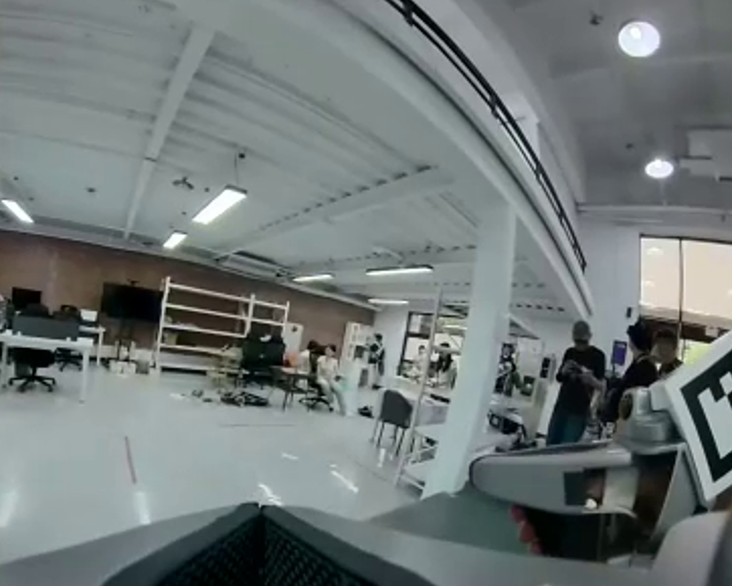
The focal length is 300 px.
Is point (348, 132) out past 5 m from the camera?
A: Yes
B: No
B
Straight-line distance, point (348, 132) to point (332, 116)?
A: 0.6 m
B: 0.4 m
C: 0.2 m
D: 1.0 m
C
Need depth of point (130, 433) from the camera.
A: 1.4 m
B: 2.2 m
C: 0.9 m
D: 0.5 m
B
